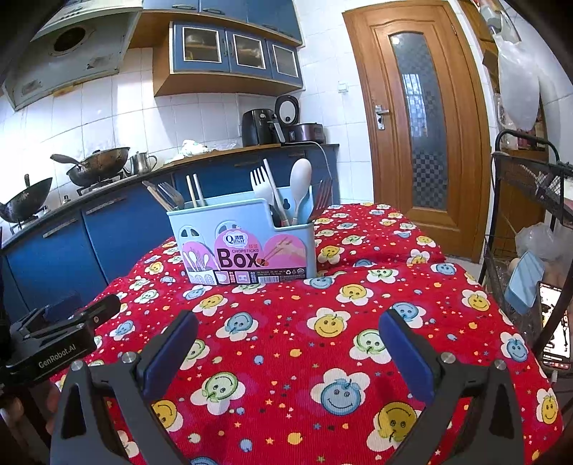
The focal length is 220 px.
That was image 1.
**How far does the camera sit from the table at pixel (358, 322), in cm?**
Approximately 18.3cm.

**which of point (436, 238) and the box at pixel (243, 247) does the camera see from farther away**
Point (436, 238).

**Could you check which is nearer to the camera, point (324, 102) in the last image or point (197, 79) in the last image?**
Point (197, 79) in the last image.

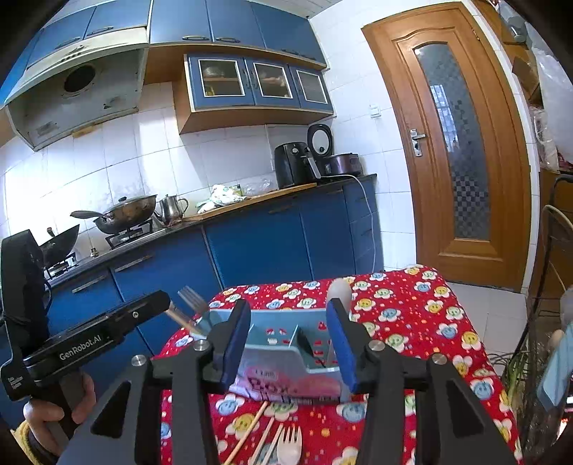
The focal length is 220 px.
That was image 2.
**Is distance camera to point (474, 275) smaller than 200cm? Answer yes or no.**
Yes.

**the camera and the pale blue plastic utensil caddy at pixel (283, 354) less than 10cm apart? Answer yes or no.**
No.

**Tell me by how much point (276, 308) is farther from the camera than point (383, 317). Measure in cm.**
Approximately 12.0cm.

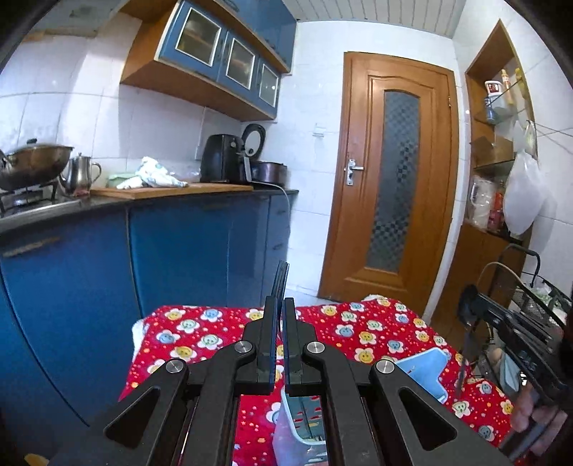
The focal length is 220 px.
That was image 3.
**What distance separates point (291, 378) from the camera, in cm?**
Approximately 6.7cm.

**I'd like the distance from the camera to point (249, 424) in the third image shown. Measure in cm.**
Approximately 19.6cm.

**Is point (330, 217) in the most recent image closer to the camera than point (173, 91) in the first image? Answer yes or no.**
No.

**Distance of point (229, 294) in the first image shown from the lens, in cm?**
Approximately 25.4cm.

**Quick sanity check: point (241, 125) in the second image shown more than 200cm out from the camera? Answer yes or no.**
No.

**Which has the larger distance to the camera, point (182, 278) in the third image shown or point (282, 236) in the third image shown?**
Point (282, 236) in the third image shown.

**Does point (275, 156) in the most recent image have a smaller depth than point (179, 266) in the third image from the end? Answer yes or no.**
No.

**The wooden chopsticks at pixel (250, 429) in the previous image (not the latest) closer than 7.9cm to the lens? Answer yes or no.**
No.

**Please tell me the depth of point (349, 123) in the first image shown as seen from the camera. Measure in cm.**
Approximately 138.3cm.

